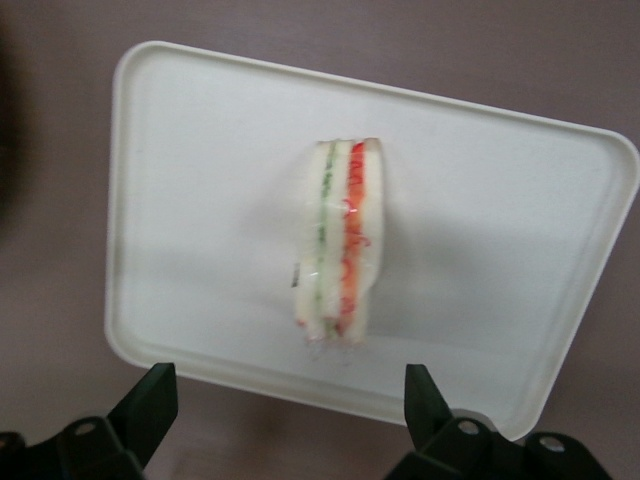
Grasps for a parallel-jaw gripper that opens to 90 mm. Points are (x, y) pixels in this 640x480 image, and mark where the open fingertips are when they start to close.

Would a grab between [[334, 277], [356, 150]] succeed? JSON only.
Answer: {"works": false, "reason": "finger_hits_object"}

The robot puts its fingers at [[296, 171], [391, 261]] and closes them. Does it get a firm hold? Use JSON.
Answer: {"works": true}

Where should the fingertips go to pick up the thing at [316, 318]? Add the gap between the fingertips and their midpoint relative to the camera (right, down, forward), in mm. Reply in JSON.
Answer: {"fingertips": [[288, 234], [394, 243]], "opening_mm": 74, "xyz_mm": [13, -4, 268]}

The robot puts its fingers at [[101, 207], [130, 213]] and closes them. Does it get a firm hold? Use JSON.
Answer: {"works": true}

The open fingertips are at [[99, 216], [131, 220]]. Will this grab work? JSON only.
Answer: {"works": true}

